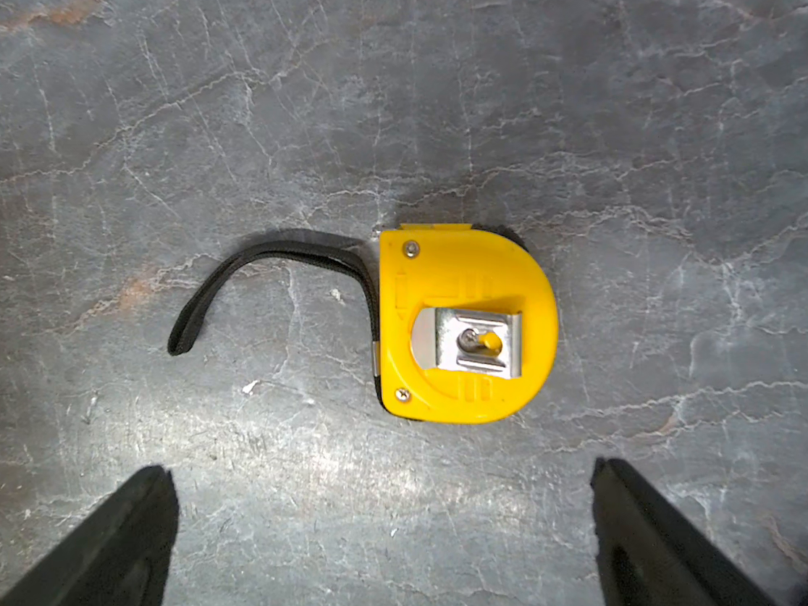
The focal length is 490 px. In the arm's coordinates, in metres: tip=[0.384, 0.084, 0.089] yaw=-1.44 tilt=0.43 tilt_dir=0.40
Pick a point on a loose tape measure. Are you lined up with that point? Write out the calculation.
Loose tape measure: at (469, 325)
Spot straight below the gripper: (405, 394)
Offset right in the image ~ 0.019 m
Offset up in the image ~ 0.022 m
Image right, in the arm's axes = (cos(yaw), sin(yaw)) = (cos(-1.44), sin(-1.44)) = (0.130, -0.991)
Image up, in the arm's axes = (-sin(yaw), cos(yaw)) = (0.991, 0.130)
Move = offset right * image right + offset up * image up = 0.019 * (0.130, -0.991) + 0.022 * (0.991, 0.130) = (0.024, -0.016) m
Goal = tip + move = (0.384, 0.084) + (0.024, -0.016) = (0.408, 0.068) m
Distance to move = sqrt(0.024**2 + (-0.016)**2) = 0.029 m
Lined up (within 0.02 m)? 0.029 >= 0.02, so no
